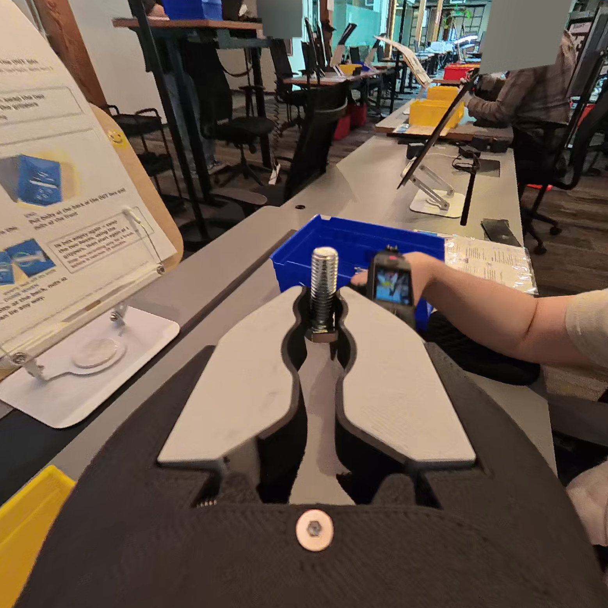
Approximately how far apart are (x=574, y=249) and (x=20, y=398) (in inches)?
111.86

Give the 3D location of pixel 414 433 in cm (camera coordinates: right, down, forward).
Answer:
(2.5, 2.8, 6.7)

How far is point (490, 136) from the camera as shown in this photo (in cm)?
161.6

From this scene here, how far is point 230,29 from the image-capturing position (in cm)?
223.7

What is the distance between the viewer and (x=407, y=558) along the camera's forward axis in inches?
1.77

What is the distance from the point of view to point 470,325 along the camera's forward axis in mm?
450

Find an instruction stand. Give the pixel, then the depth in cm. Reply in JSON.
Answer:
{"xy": [51, 220], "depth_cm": 39.1}

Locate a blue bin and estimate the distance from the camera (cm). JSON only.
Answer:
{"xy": [355, 237], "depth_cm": 69.7}

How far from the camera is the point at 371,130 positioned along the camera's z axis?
490.6 cm

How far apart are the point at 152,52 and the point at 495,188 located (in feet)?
5.865

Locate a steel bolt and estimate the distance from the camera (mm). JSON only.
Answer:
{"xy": [323, 293], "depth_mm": 120}

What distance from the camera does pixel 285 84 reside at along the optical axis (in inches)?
170.50

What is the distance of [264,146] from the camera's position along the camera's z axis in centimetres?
332.4

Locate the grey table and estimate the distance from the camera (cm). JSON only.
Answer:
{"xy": [233, 261], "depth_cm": 76.5}

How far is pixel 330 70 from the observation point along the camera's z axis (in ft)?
13.869

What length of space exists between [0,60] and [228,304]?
16.29 inches

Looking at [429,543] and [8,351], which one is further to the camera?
[8,351]

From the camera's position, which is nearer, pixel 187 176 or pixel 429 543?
pixel 429 543

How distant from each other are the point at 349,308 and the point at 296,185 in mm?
1336

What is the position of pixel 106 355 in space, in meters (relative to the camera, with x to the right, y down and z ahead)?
(-0.311, 0.083, 0.524)

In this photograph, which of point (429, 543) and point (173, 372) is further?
point (173, 372)
